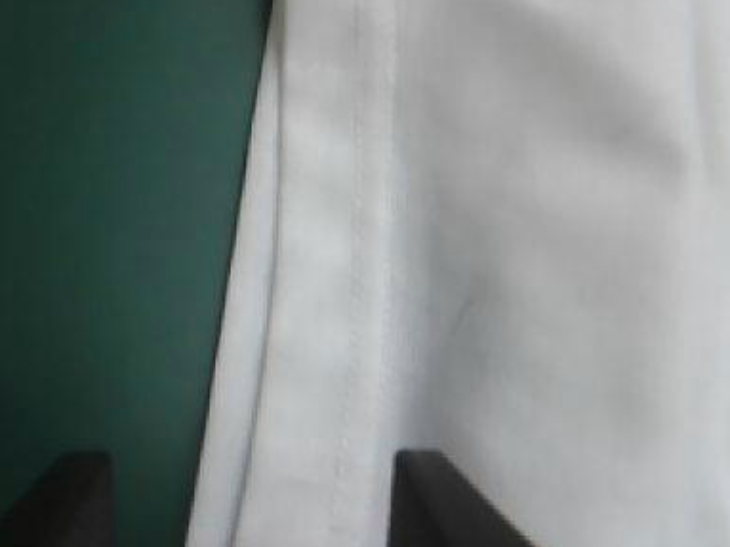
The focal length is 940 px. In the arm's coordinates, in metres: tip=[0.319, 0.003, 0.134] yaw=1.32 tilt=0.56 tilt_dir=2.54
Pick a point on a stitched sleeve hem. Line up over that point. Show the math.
Stitched sleeve hem: pixel (363, 241)
Going straight down, the gripper lands at: (199, 491)
Gap right in the image ≈ 0.032 m
Gap up in the image ≈ 0.047 m
Image right, in the arm's axes = (cos(yaw), sin(yaw)) = (cos(1.32), sin(1.32)) = (0.248, 0.969)
Image up, in the arm's axes = (-sin(yaw), cos(yaw)) = (-0.969, 0.248)
Move = gap right × image right + gap up × image up = 0.032 × (0.248, 0.969) + 0.047 × (-0.969, 0.248) = (-0.038, 0.043) m
Target = tip + move = (0.319, 0.003) + (-0.038, 0.043) = (0.281, 0.046) m
Length of the move = √((-0.038)² + 0.043²) = 0.057 m
Already lined up (within 0.02 m)? 0.057 ≥ 0.02, so no
